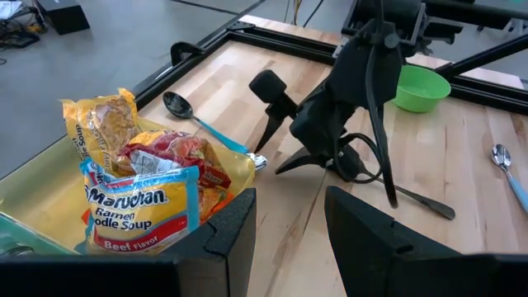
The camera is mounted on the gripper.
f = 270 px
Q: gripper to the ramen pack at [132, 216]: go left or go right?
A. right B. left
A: B. left
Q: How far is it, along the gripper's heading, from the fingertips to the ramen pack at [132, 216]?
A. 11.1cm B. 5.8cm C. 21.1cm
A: A. 11.1cm
